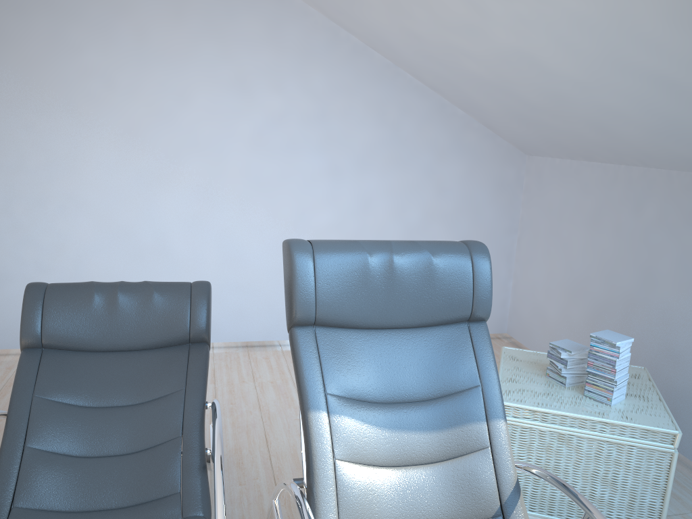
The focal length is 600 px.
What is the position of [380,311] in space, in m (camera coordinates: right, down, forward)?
(0.12, 0.18, 2.06)

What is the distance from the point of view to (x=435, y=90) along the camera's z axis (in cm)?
435

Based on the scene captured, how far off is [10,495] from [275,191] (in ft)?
8.98

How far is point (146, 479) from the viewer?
6.72ft

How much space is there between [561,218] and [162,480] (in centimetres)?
323

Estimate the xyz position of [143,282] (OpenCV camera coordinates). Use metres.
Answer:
(-0.86, 0.10, 2.54)

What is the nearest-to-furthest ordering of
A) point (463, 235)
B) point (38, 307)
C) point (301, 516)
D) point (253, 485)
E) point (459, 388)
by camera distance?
point (301, 516)
point (459, 388)
point (38, 307)
point (253, 485)
point (463, 235)

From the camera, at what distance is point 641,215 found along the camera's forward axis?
3.46 m

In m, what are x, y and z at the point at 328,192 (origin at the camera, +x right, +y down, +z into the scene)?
(-0.13, -0.49, 4.38)

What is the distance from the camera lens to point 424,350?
207cm

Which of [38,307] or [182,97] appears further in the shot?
[182,97]

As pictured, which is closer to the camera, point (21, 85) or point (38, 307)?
point (38, 307)

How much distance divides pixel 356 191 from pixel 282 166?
0.58m

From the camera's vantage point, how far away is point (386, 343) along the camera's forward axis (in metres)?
2.05

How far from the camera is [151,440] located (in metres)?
2.15

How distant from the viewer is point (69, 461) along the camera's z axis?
6.75ft

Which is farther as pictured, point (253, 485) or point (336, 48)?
point (336, 48)

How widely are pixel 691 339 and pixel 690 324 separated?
0.08 meters

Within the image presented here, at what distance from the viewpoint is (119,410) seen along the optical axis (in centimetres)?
223

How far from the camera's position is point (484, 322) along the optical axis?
2.15 meters

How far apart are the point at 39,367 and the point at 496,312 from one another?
11.7 ft

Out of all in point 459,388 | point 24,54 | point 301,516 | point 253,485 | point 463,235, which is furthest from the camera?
point 463,235

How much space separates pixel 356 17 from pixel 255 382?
240 centimetres
